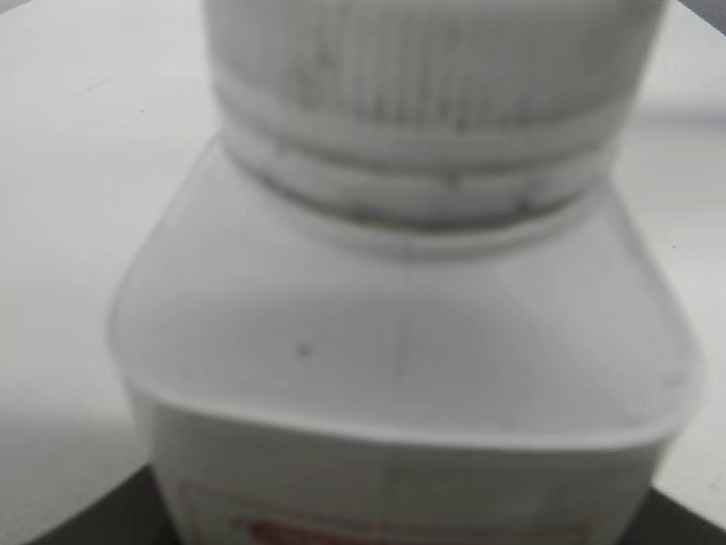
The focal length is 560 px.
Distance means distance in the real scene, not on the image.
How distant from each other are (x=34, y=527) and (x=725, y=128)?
323mm

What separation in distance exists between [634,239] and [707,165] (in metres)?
0.078

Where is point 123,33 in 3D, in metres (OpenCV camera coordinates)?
(-0.167, -0.154, 0.392)

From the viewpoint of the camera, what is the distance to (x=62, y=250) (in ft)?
0.662

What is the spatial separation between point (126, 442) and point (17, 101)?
0.244 m

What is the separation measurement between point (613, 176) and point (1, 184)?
26.1 centimetres

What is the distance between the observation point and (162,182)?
9.39 inches

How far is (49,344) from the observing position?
0.546ft

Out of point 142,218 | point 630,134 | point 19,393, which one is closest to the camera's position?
point 19,393

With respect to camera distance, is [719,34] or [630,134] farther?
[719,34]

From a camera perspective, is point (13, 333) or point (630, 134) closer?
point (13, 333)

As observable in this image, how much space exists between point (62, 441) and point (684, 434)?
15.6cm

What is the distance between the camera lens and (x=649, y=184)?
0.240 m

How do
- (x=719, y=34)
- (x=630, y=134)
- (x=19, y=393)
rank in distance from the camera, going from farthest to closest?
(x=719, y=34), (x=630, y=134), (x=19, y=393)

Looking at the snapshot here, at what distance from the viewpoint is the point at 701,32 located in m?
0.402

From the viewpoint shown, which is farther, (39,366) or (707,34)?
(707,34)

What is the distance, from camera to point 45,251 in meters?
0.201

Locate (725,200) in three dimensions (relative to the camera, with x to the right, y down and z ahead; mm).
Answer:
(148, -22, 230)

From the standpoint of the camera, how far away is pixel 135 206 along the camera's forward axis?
225mm

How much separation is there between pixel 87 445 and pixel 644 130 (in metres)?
0.274

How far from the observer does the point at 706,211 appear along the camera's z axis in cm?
22.4

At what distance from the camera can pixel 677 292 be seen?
7.32 inches

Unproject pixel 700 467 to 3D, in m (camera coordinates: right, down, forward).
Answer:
(0.082, 0.052, 0.136)
